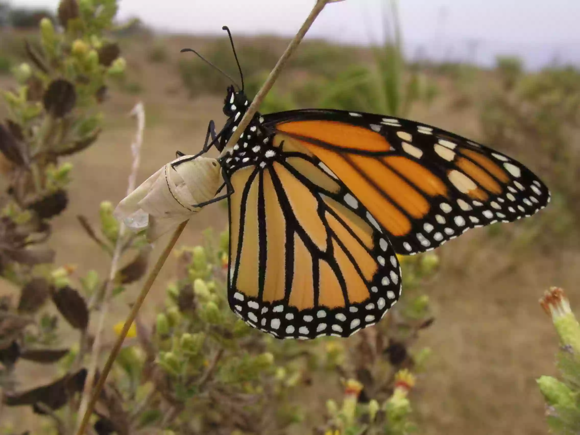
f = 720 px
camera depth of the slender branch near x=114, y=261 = 17.3 centimetres.
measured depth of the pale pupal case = 12.4 centimetres.
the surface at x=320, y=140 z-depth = 20.8 centimetres.
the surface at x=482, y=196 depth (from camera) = 20.3 centimetres.
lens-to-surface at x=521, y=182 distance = 20.1 centimetres.
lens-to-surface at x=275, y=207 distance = 21.1 centimetres.
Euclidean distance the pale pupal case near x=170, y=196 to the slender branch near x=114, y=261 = 5.5 centimetres.
